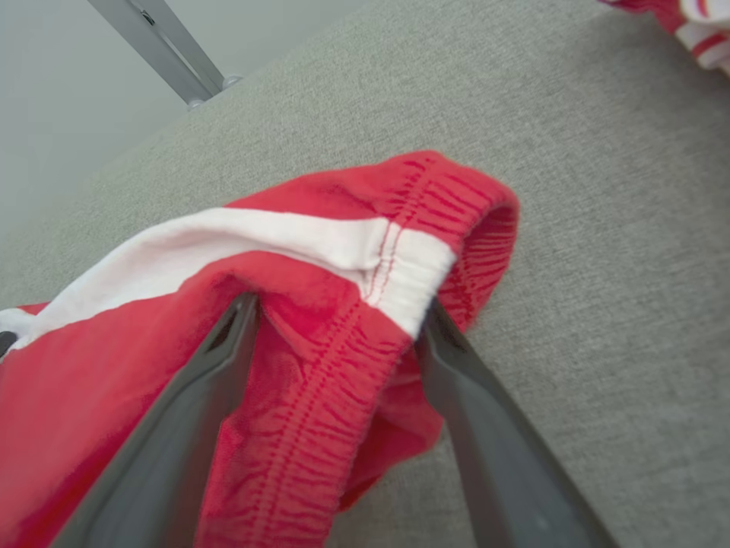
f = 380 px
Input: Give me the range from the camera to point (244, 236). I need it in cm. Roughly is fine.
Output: 11 cm
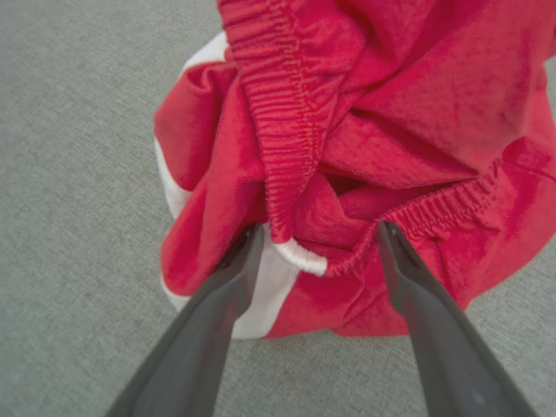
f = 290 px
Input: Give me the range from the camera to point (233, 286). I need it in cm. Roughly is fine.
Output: 8 cm
